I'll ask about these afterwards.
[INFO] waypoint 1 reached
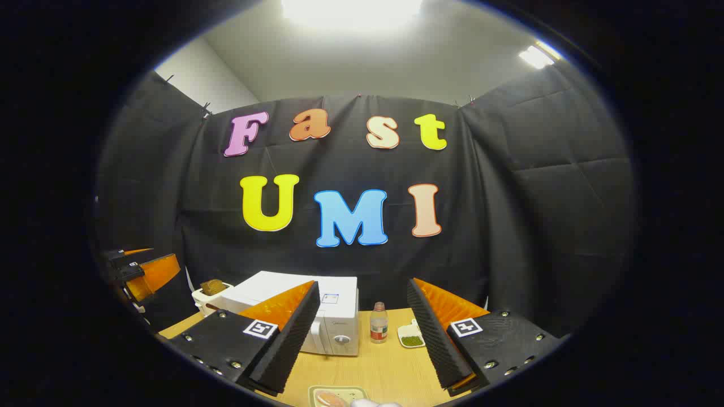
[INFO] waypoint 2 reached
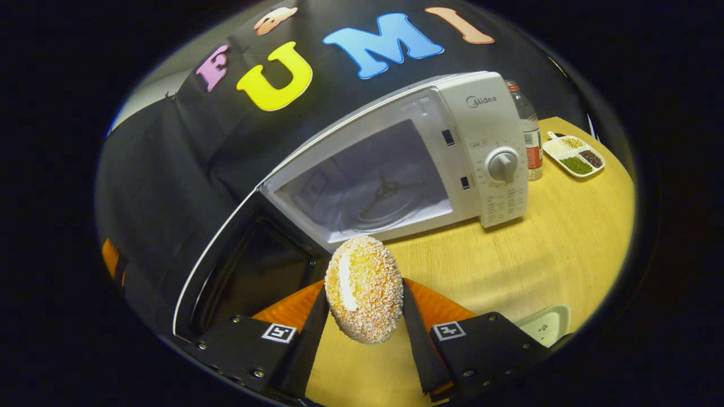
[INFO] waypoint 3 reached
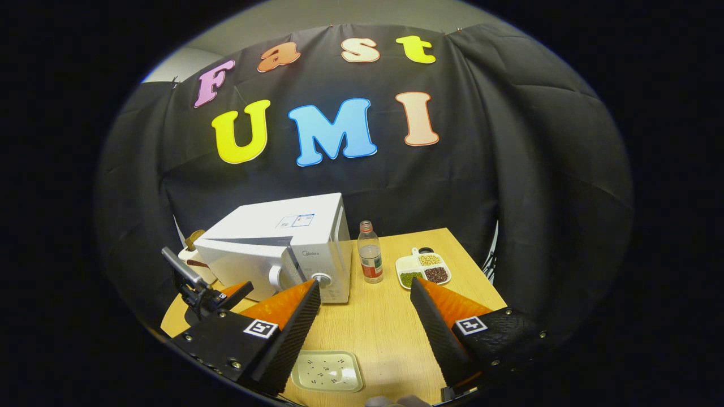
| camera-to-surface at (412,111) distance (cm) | 66 |
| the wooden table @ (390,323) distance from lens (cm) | 34 |
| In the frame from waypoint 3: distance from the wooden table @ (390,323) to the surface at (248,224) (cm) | 47 |
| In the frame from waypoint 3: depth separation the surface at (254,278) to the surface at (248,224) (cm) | 9 |
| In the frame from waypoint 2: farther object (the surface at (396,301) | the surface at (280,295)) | surface at (280,295) |
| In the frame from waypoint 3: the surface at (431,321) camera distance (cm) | 8 |
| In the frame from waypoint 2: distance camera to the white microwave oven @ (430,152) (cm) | 20 |
